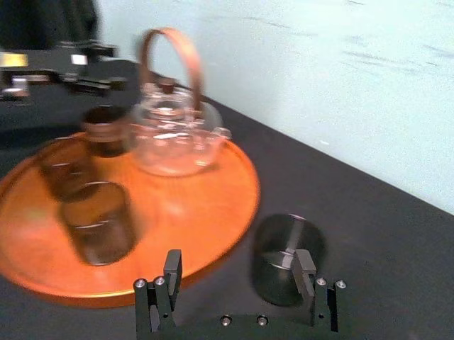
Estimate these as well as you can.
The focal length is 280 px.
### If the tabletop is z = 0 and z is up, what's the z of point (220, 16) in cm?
approximately 16.7 cm

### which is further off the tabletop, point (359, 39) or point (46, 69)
point (359, 39)

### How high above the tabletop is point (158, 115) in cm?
approximately 8.7 cm

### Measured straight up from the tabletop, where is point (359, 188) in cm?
approximately 0.0 cm

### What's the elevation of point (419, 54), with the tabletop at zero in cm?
approximately 17.1 cm

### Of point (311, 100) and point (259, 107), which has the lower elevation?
point (259, 107)

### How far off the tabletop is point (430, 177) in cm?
approximately 2.8 cm

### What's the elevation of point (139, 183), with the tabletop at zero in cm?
approximately 0.0 cm

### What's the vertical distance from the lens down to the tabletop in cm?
approximately 25.0 cm

